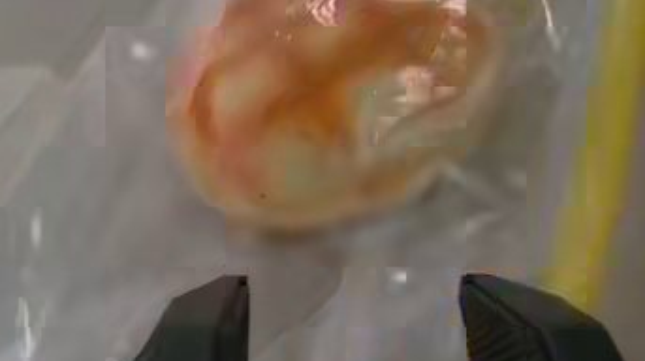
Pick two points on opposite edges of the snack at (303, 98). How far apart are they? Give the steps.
Real span: about 9.0 cm
Edge pixels: (176, 136), (499, 42)
Span in the image = sqrt((499 - 176)^2 + (136 - 42)^2) = 336 px
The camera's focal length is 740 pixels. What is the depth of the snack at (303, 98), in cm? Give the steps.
Depth = focal length * real span / span in the image = 740 * 9.0 / 336 = 19.8 cm
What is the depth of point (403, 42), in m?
0.187
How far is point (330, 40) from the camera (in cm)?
19.4
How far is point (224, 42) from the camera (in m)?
0.210
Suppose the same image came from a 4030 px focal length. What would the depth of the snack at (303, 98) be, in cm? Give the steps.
Depth = focal length * real span / span in the image = 4030 * 9.0 / 336 = 107.9 cm
